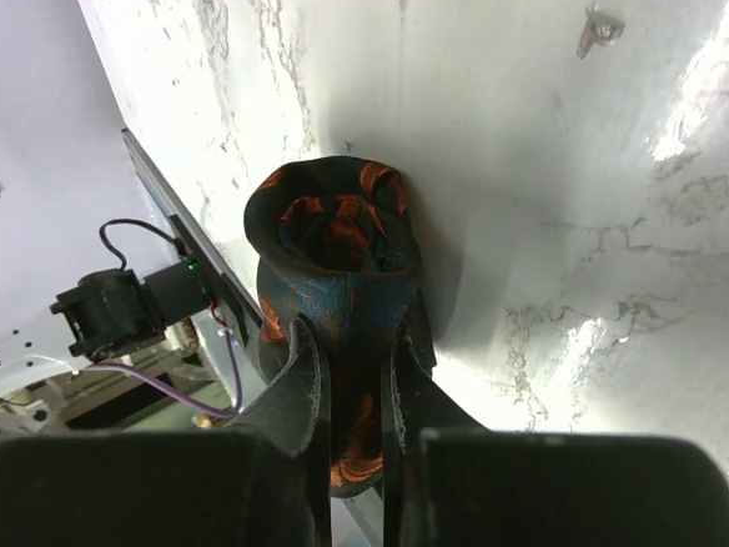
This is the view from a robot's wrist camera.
Operator: Distance of the spot at column 574, row 50 from the lens? (in millimetres) Format: JSON
Robot: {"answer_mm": 91}
Operator: Give me the direct distance from the spot at column 594, row 182 to the spot at column 574, row 50. (in millimetres) Format: JSON
Robot: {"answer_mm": 26}
Operator: What distance separates the spot at column 509, row 86 from the spot at column 5, row 292? (in millimetres) Format: JSON
Robot: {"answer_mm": 884}
Operator: Is the spot at column 563, row 350 at less than 300 mm from the camera? Format: JSON
Robot: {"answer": true}
Operator: how about the spot at column 509, row 86, is it farther than 170 mm from the camera
Format: JSON
Robot: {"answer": false}
Operator: What distance is the spot at column 618, row 334 from the camera at? (in millimetres) Format: JSON
Robot: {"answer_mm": 111}
Operator: Estimate the distance that separates the spot at column 501, row 142 and the spot at column 563, row 350. (in millimetres) Format: JSON
Robot: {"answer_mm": 57}
Operator: Could you estimate how far the spot at column 594, row 182 is from the camera? (in millimetres) Format: JSON
Robot: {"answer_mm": 99}
